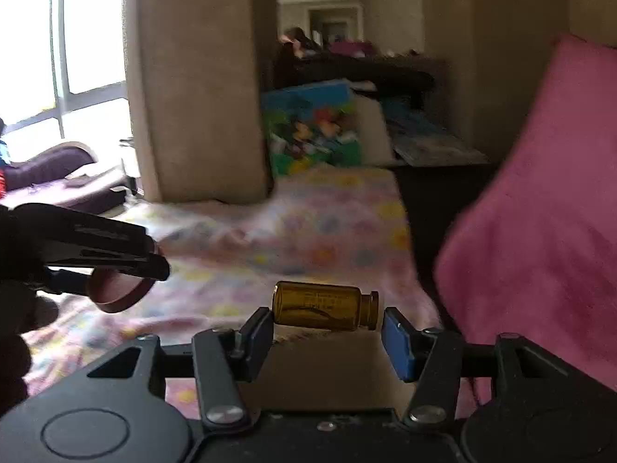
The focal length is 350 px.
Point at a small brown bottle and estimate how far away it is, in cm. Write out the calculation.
Pixel: (308, 305)
Edge pixels: (323, 328), (327, 284)
Apparent size = √((327 − 323)² + (328 − 284)²) = 44 px
Real size ≈ 1.7 cm
Depth = focal length × real size ÷ apparent size = 350 × 1.7 ÷ 44 = 13.5 cm
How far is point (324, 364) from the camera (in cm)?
35.6
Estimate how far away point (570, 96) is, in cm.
39.1
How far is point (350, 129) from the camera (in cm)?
92.1
